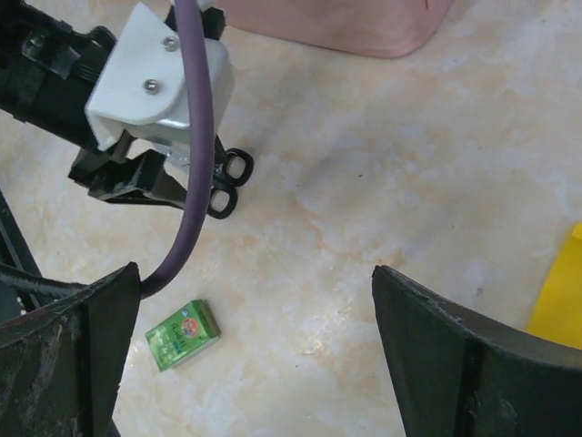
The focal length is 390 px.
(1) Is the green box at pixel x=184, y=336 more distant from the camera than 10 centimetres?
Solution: Yes.
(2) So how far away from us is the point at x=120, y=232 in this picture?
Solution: 38.0 centimetres.
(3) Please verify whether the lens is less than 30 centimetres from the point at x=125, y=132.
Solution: Yes.
